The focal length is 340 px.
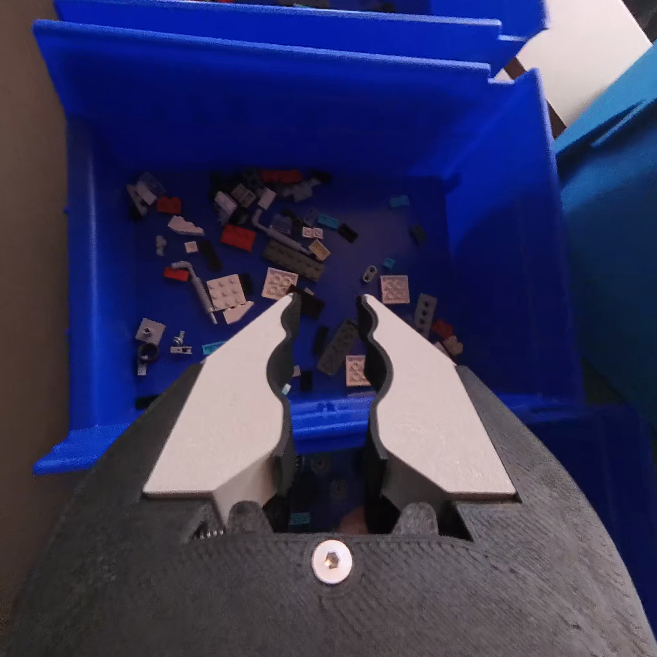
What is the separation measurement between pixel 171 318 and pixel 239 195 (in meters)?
0.110

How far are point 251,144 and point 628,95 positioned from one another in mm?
250

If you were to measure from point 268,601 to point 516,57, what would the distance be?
1.500ft

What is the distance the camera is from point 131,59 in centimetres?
17.9

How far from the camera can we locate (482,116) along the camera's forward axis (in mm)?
238

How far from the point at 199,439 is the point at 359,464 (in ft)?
0.708

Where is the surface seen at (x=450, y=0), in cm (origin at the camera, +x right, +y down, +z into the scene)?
(10.6, -28.6, 29.2)

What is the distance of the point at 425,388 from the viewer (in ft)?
0.287

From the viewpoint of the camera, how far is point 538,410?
0.619 ft

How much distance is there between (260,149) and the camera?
251 millimetres

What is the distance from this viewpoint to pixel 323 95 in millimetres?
209

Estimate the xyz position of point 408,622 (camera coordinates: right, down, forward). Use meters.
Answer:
(0.011, 0.039, 0.044)

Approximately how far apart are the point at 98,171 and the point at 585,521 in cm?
28.2

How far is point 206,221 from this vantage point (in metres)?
0.266

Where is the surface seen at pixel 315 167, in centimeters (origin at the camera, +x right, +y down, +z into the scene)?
(-1.1, -13.3, 27.7)

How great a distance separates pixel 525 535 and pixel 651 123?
8.52 inches

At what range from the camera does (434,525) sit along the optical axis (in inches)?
2.30

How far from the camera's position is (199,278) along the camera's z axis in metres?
0.256
